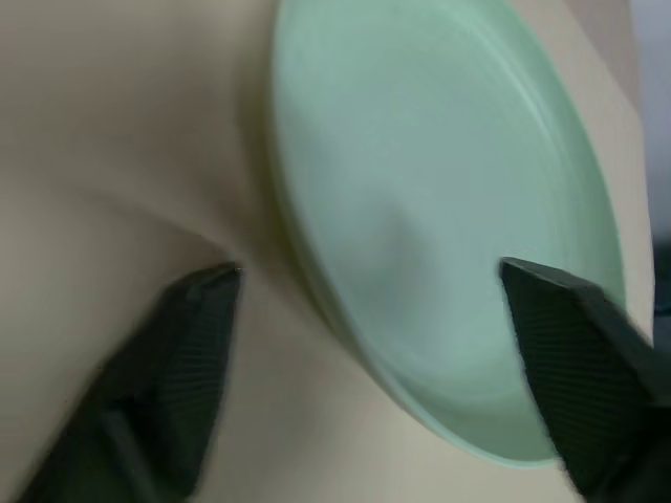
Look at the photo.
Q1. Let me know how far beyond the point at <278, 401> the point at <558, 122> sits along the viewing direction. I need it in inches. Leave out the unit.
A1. 4.8

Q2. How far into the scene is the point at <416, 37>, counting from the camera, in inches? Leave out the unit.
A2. 6.7

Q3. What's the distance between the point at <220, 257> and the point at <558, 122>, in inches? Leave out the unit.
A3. 8.0

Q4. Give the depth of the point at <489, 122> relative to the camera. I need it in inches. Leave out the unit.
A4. 7.8

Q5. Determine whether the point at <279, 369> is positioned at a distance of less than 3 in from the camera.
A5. No

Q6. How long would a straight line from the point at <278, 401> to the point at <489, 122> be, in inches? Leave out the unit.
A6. 6.5

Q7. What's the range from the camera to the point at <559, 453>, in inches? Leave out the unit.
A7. 3.1

